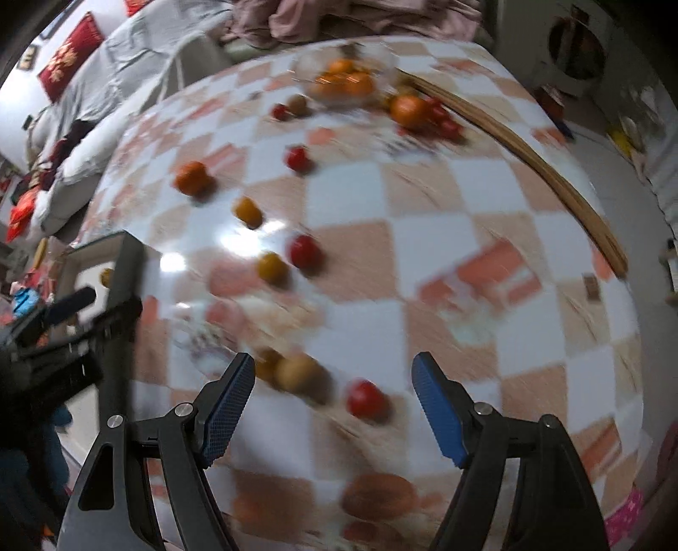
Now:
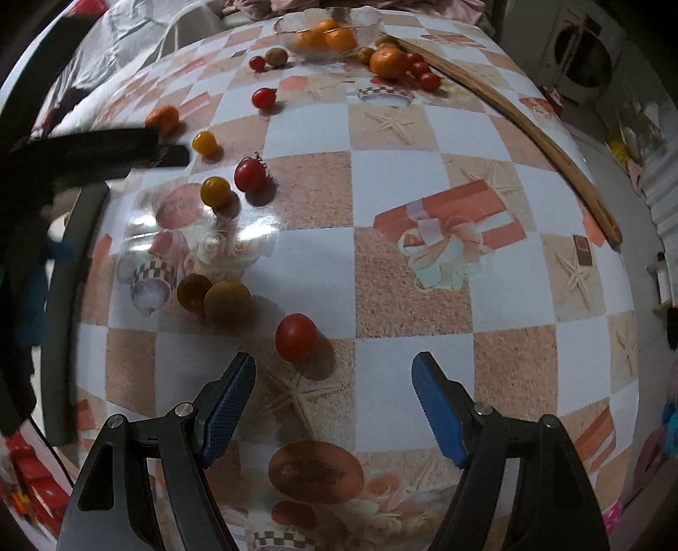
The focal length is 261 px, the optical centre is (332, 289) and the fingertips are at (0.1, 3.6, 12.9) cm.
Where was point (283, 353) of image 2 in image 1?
[351, 411]
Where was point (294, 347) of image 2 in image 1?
[360, 405]
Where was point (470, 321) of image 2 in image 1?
[497, 369]
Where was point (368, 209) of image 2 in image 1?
[409, 278]
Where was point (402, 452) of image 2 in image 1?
[443, 473]
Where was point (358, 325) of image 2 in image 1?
[408, 382]
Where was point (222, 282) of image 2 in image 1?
[291, 355]
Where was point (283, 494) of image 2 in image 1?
[351, 517]
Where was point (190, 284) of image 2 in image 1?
[260, 356]
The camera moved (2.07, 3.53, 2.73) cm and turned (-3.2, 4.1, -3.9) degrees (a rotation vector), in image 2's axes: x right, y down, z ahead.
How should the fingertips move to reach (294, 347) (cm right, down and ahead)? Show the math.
Same point in image 1: (360, 405)
Lens distortion: too large to triangulate
Depth by eye ≈ 12.0 cm
Right of the camera = (x - centre x) · depth / focal length = (294 - 332) · 12.0 / 261 = -1.7 cm
Down from the camera = (y - centre y) · depth / focal length = (347 - 289) · 12.0 / 261 = 2.7 cm
From the fingertips = (right, down, depth) - fingertips = (-1.7, 2.7, 12.0) - (0.1, 3.6, 12.9) = (-1.8, -0.9, -0.9) cm
Would closing now pinch that exact spot? maybe
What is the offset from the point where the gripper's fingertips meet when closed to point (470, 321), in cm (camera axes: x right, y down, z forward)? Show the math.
Same point in image 1: (497, 369)
Lens distortion: too large to triangulate
Depth by eye ≈ 13.1 cm
Right of the camera ≈ 7.7 cm
Down from the camera ≈ 1.8 cm
From the fingertips = (right, down, depth) - fingertips = (7.7, 1.8, 13.1) - (0.1, 3.6, 12.9) = (7.6, -1.8, 0.2) cm
Would closing now pinch that exact spot? no
